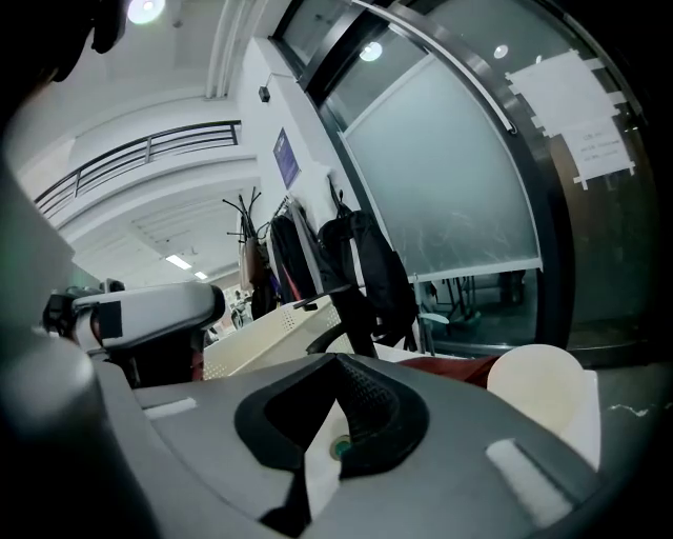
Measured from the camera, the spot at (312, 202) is 78.3 centimeters away.
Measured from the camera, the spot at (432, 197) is 77.7 centimeters away.
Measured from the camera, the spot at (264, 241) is 108.7 centimeters away.
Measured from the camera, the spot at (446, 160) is 63.5 centimeters away.
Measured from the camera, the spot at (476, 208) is 61.9 centimeters away.
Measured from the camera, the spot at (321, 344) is 22.3 centimeters away.
